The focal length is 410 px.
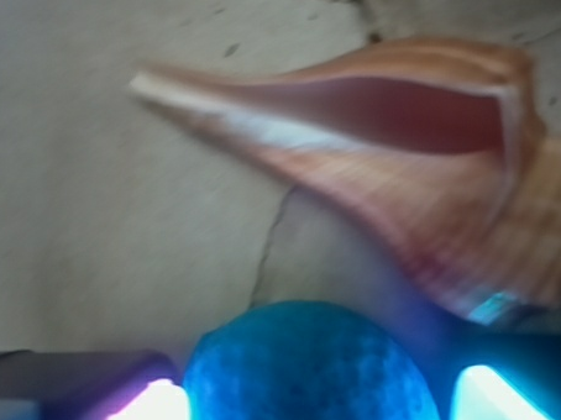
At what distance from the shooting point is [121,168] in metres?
0.08

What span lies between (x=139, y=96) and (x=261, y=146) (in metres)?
0.03

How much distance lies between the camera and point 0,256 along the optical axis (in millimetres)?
81

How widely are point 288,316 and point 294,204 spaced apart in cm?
2.0

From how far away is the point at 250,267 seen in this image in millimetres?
74

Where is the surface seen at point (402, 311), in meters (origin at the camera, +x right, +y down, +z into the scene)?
(0.021, 0.018, 0.068)

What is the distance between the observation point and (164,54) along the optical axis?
0.240ft

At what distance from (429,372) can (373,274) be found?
2.2cm

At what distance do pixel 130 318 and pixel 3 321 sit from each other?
2.9 centimetres

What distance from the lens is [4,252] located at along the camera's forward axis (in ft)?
0.27

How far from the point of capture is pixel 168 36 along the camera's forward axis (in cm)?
7.3

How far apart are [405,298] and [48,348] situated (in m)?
0.07

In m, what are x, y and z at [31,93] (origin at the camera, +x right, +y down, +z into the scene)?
(-0.047, -0.022, 0.077)

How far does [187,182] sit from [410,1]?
0.05 meters

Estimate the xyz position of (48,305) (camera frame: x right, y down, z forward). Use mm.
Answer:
(-46, 19, 80)

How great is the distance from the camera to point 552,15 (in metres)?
0.06

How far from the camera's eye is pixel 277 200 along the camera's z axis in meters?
0.07

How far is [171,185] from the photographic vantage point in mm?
75
